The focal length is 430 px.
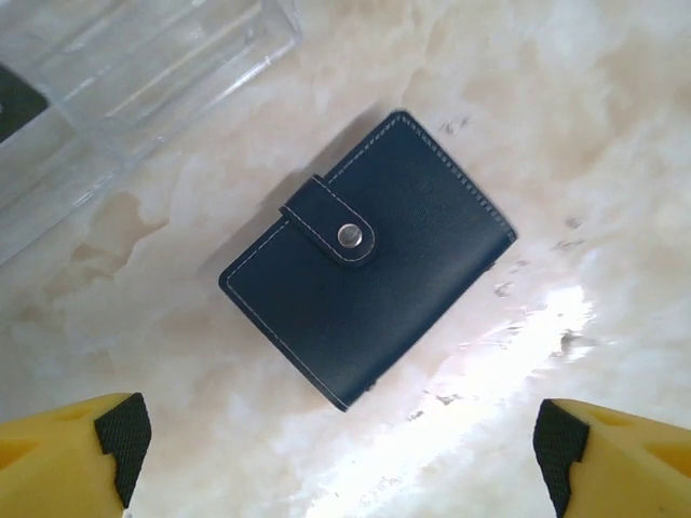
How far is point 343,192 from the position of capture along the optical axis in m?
0.171

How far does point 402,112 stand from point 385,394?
0.122 meters

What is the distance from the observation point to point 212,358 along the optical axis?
18.9 cm

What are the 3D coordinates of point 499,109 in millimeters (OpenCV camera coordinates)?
(74, -70, 194)

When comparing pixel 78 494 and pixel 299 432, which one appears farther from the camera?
pixel 299 432

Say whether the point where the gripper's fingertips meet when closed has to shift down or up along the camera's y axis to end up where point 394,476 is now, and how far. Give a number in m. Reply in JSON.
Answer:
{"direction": "down", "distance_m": 0.063}

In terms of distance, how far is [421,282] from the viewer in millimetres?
171

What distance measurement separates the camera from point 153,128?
7.45 inches

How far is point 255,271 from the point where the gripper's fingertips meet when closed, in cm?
8.9

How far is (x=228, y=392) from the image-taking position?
0.190 meters

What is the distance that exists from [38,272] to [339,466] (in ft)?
0.527

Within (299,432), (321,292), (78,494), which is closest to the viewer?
(78,494)

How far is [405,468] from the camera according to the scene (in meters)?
0.191

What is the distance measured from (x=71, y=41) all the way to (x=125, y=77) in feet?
0.095

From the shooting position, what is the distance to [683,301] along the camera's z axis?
0.641 ft

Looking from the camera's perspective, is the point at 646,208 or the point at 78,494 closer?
the point at 78,494

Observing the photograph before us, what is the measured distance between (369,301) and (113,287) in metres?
0.114

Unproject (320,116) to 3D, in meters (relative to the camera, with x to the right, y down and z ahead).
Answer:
(-0.008, -0.066, 0.192)

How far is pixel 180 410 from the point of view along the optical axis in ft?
0.620

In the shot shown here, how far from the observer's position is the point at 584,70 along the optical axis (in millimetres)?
195

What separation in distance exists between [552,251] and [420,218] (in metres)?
0.070

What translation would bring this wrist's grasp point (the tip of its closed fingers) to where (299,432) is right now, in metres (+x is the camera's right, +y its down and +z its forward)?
(-0.018, 0.042, 0.097)

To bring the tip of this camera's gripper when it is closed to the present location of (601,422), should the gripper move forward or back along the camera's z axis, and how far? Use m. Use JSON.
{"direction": "back", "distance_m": 0.017}

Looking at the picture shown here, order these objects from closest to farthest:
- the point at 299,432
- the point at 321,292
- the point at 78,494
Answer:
the point at 78,494 < the point at 321,292 < the point at 299,432

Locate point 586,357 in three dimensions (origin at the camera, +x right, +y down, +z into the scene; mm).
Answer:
(114, 44, 194)

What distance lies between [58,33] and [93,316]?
128mm
